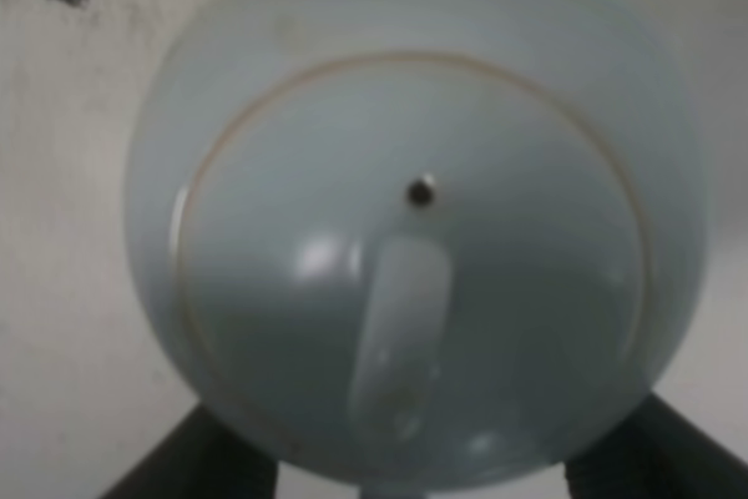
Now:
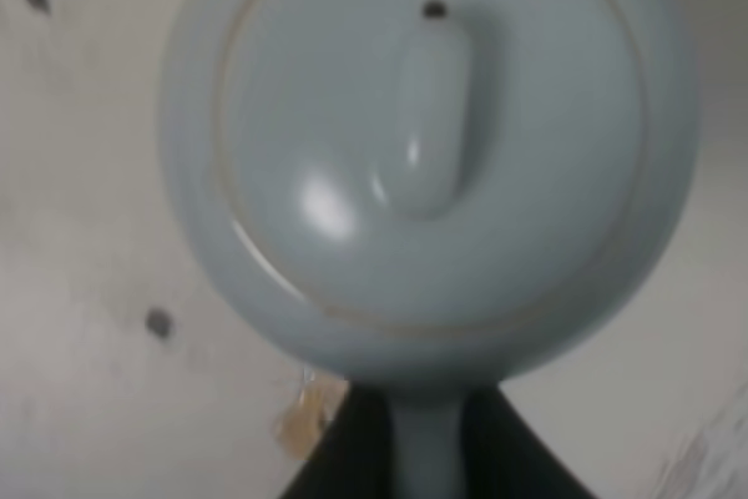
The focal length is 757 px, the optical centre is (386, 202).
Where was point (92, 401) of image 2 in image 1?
[36, 176]
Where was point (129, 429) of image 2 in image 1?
[112, 206]
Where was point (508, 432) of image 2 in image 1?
on the gripper
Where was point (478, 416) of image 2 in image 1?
on the gripper
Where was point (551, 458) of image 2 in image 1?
on the gripper
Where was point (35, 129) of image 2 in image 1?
out of view
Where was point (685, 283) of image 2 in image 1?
out of view
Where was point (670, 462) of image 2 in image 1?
out of view
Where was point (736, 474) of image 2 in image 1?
out of view
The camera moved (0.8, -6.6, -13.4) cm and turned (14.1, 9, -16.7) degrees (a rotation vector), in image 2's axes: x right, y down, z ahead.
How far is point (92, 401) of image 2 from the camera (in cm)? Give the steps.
Match in image 1: (36, 176)
Lens distortion: small
With the camera's turn undone = (36, 176) rotated by (-14.1, -9, 16.7) degrees = (-125, 239)
Disparity in x = -125 - 92 = -217 px
Pixels from centre = -125 - 386 = -511 px
Depth = (focal length * move right - pixels from centre * move ahead) / disparity = (757 * 0.8 - (-511) * (-13.4)) / (-217) = (605.6 - 6847.4) / (-217) = -6241.8 / (-217) = 28.8 cm
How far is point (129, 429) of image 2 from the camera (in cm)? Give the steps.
Match in image 1: (112, 206)
Lens distortion: small
With the camera's turn undone = (112, 206) rotated by (-14.1, -9, 16.7) degrees = (-54, 295)
Disparity in x = -54 - 129 = -183 px
Pixels from centre = -54 - 386 = -440 px
Depth = (focal length * move right - pixels from centre * move ahead) / disparity = (757 * 0.8 - (-440) * (-13.4)) / (-183) = (605.6 - 5896) / (-183) = -5290.4 / (-183) = 28.9 cm
